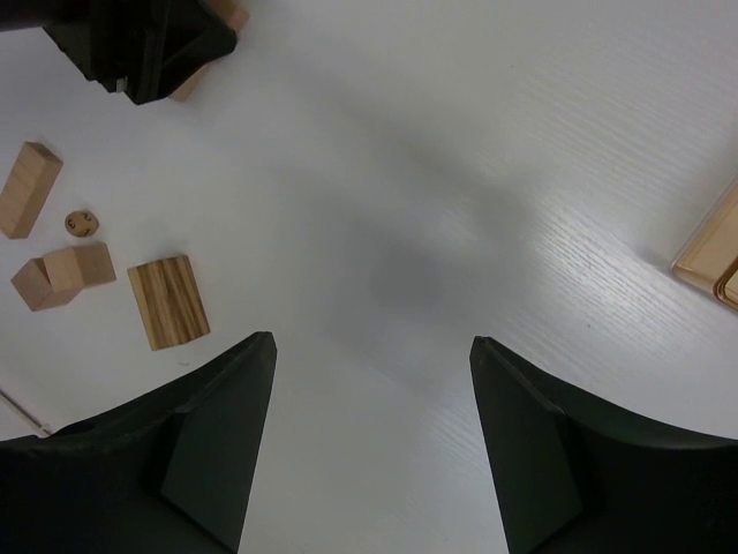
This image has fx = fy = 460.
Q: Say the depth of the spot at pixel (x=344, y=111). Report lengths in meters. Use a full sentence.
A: From where the picture was taken, the spot at pixel (x=344, y=111) is about 0.283 m away.
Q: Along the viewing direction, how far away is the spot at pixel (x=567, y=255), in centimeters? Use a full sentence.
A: The distance between the lens and the spot at pixel (x=567, y=255) is 26.3 cm.
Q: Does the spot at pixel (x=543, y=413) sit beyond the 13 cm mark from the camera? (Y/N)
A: N
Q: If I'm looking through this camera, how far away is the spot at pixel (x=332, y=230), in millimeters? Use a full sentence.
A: The z-distance from the camera to the spot at pixel (x=332, y=230) is 297 mm.
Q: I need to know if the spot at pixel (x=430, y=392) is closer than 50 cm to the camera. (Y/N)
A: Y
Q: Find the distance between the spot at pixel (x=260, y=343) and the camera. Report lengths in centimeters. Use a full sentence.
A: The spot at pixel (x=260, y=343) has a depth from the camera of 13.5 cm.
